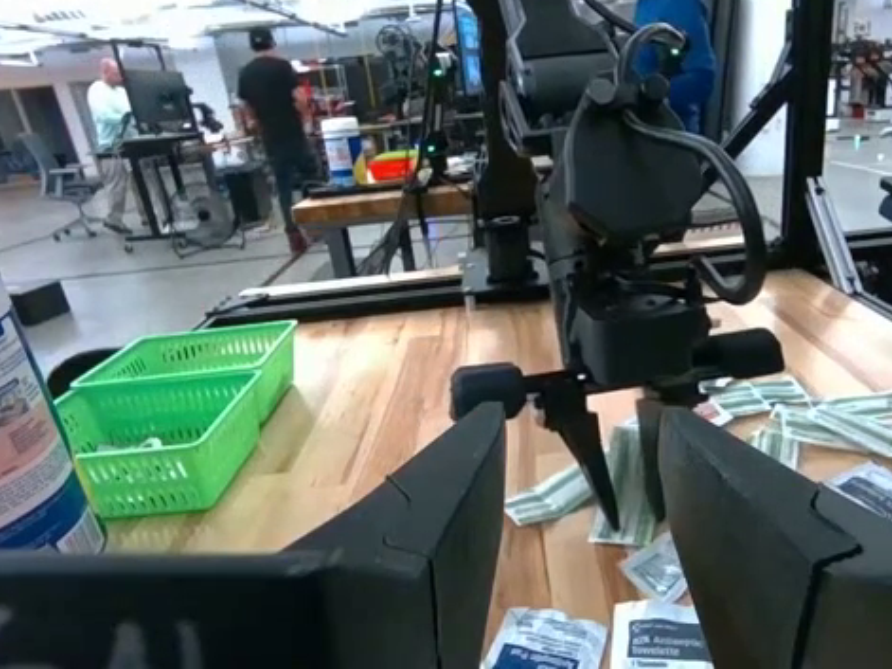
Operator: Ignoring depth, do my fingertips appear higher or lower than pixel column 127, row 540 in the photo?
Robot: Higher.
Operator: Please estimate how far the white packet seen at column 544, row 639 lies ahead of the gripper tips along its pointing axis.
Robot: 128 millimeters.
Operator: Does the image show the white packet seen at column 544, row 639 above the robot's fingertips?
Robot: No.
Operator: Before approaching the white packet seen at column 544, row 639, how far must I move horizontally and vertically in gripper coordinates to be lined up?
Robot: Left by 7 millimeters, down by 181 millimeters.
